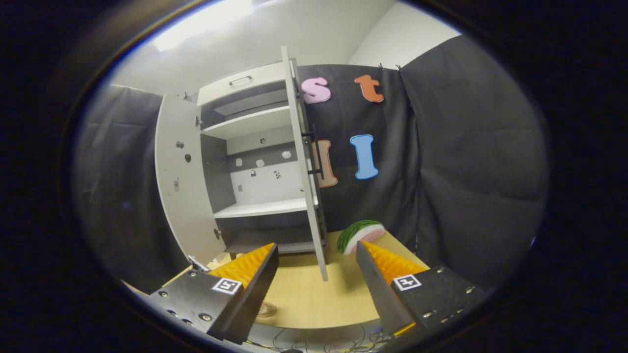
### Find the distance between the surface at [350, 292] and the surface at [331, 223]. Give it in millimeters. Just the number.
622

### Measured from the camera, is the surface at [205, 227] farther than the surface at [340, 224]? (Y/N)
N

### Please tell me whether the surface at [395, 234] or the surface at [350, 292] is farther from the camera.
surface at [395, 234]

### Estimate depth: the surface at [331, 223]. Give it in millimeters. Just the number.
1038

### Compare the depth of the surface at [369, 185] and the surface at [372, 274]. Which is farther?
surface at [369, 185]

